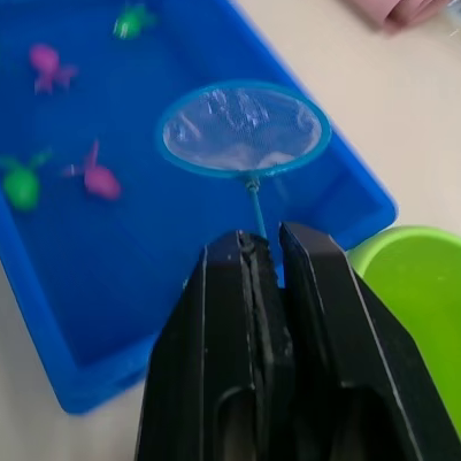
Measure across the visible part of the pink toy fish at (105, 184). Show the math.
Actual size ~ 3.0 cm
Endpoints: (85, 163), (118, 197)
Apparent size = sqrt((118 - 85)**2 + (197 - 163)**2) = 47 px
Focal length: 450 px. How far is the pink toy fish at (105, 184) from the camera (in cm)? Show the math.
Distance = focal length * actual size / apparent size = 450 * 3.0 / 47 = 28.7 cm
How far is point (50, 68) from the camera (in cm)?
30.5
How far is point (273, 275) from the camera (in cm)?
7.3
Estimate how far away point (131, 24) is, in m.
0.352
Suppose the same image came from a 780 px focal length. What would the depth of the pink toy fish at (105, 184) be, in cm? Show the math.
Distance = focal length * actual size / apparent size = 780 * 3.0 / 47 = 49.8 cm
